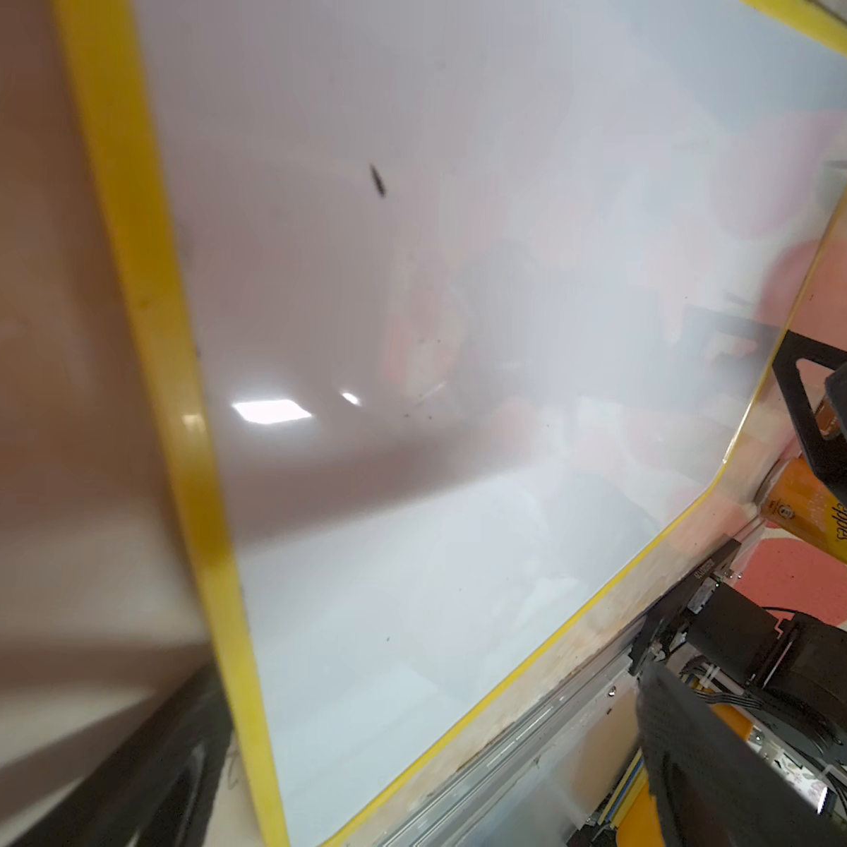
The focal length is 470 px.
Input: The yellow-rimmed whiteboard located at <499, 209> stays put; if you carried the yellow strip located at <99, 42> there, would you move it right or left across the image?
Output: right
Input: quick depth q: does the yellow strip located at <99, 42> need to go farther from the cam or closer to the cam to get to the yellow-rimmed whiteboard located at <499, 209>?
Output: farther
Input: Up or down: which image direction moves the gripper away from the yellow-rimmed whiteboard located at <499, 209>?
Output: down
